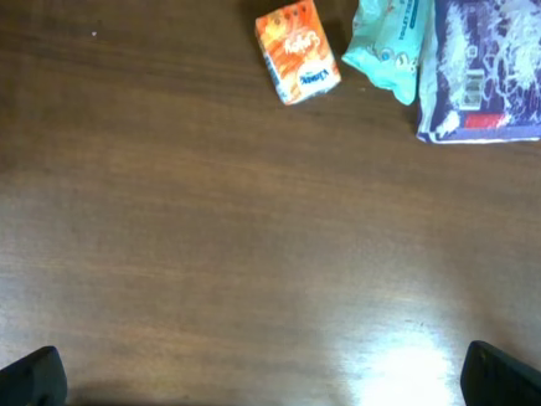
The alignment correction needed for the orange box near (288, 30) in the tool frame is 1.9 centimetres to the right and 7.0 centimetres up.
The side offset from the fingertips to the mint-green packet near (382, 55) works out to 9.8 centimetres to the right.
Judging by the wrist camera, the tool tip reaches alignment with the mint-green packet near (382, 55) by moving up.
